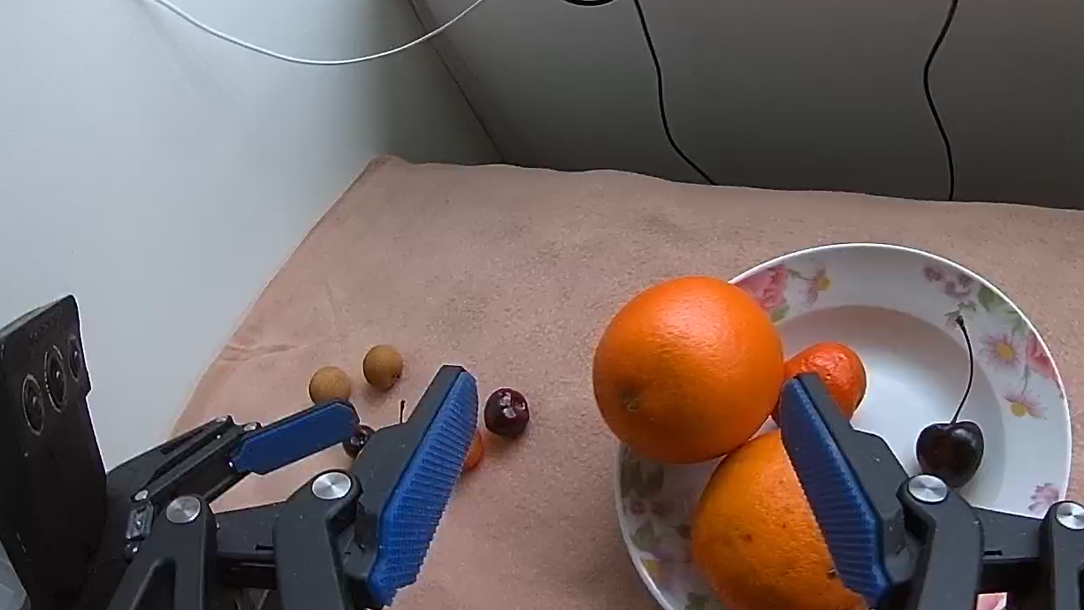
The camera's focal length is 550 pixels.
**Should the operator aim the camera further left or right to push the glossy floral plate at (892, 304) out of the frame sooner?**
left

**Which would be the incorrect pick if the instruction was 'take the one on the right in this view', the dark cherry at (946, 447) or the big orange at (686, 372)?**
the big orange

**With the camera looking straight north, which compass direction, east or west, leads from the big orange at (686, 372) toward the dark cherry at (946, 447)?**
east

